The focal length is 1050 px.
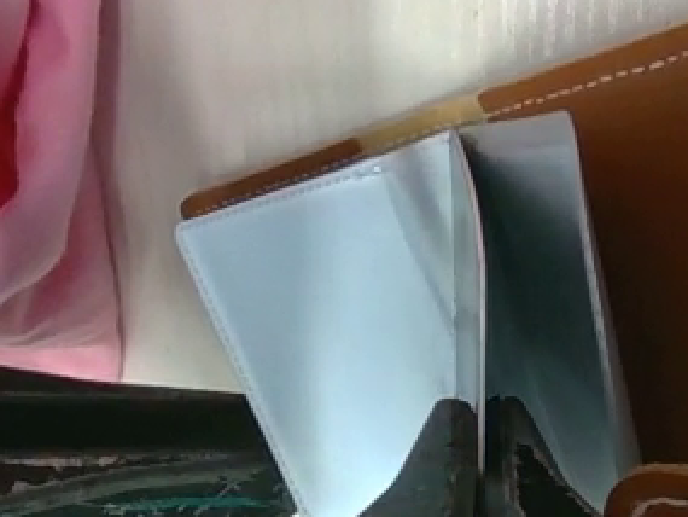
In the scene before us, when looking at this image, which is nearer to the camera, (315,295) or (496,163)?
(496,163)

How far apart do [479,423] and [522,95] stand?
0.159 feet

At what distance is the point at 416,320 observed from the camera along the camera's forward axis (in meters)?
0.171

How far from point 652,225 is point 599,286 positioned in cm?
1.1

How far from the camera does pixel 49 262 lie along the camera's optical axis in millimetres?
243

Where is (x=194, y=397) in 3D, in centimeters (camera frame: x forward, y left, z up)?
(22.3, 3.0, -2.9)

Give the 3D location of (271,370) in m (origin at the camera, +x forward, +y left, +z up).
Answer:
(0.193, 0.012, -0.021)

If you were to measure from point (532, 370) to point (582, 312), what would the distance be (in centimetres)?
1.7

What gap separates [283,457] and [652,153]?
9.9cm

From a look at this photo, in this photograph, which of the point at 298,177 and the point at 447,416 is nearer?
the point at 447,416

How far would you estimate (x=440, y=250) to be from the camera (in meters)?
0.163

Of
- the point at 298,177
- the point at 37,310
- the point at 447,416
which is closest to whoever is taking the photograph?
the point at 447,416

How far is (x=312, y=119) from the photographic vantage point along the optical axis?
7.39 inches

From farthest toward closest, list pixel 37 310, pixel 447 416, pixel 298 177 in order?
pixel 37 310 → pixel 298 177 → pixel 447 416

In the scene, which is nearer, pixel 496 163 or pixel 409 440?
pixel 496 163

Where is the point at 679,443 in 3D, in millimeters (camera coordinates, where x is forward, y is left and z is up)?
(143, -48, -26)

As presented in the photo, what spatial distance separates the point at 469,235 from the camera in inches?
6.09

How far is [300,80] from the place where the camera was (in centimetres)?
18.6

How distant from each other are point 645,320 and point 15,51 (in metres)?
0.133

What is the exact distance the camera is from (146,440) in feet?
0.709

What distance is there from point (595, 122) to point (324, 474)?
0.297 feet

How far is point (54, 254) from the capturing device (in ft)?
0.796

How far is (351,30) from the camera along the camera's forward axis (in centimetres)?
17.2
